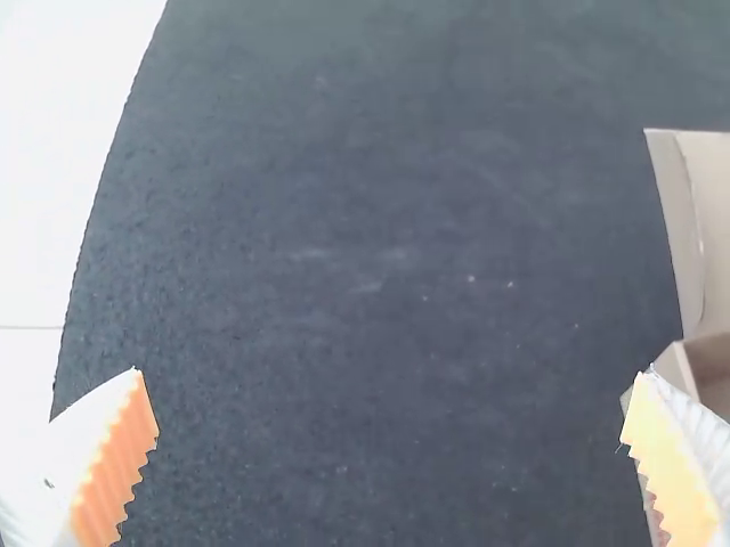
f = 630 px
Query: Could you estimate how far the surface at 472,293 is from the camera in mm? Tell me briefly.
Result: Estimated at 423 millimeters.
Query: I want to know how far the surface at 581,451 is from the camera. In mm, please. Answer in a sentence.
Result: That's 369 millimeters.
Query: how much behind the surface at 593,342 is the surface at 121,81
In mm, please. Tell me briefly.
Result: 115 millimeters.
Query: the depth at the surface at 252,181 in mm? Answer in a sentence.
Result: Its depth is about 462 millimeters.
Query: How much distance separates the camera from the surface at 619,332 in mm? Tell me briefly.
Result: About 415 millimeters from the camera.
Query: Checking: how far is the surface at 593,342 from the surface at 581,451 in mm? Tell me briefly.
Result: Roughly 79 millimeters.
